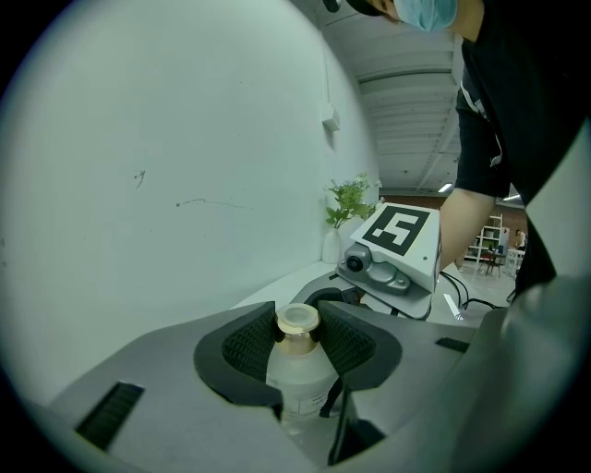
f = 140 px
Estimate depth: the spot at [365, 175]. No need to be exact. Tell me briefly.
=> It's about 43 cm away.
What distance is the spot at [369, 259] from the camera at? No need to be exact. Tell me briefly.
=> It's 14 cm away.
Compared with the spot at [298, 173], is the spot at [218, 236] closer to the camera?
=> yes
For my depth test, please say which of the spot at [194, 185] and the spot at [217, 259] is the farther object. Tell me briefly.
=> The spot at [217, 259] is the more distant one.
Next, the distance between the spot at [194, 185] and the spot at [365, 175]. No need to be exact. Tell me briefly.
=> Looks like 49 cm.
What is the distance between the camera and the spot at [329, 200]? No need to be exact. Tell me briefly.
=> It's about 57 cm away.
